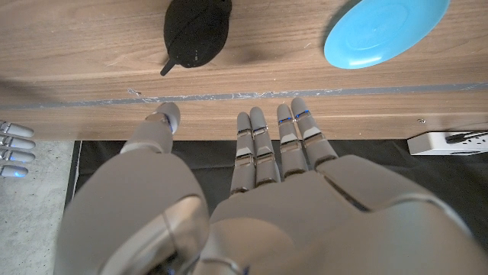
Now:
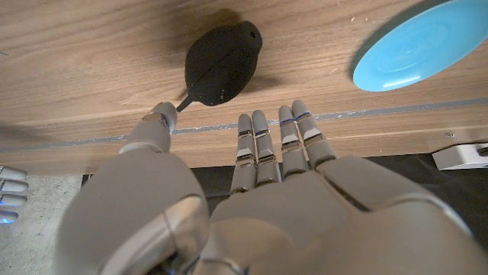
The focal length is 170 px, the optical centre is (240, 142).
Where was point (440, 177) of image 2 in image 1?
[411, 162]
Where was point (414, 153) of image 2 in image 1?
[391, 139]
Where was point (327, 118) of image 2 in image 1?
[306, 94]
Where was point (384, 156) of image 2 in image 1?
[364, 140]
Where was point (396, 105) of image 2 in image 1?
[369, 85]
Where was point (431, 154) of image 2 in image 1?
[406, 140]
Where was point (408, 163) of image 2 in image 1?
[384, 148]
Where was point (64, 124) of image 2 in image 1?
[52, 82]
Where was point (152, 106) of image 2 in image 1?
[138, 70]
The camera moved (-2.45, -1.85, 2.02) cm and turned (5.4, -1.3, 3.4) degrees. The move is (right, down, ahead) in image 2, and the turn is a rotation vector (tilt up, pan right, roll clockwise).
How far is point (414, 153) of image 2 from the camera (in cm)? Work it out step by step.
In image 1: (391, 139)
Lens distortion: small
Without the rotation = (391, 139) rotated by (-5.4, 1.3, -3.4) degrees = (398, 146)
Shift in x = 398 − 414 = -16 px
Pixels from centre = 398 − 240 = 158 px
Depth = (focal length × move right − pixels from centre × move ahead) / shift = (170 × (-2.45) − 158 × 2.02) / (-16) = (-416.5 − 319.16) / (-16) = -735.66 / (-16) = 46.0 cm
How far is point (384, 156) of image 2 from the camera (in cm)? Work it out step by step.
In image 1: (364, 140)
Lens distortion: small
Without the rotation = (364, 140) rotated by (-5.4, 1.3, -3.4) degrees = (370, 149)
Shift in x = 370 − 384 = -14 px
Pixels from centre = 370 − 240 = 130 px
Depth = (focal length × move right − pixels from centre × move ahead) / shift = (170 × (-2.45) − 130 × 2.02) / (-14) = (-416.5 − 262.6) / (-14) = -679.1 / (-14) = 48.5 cm
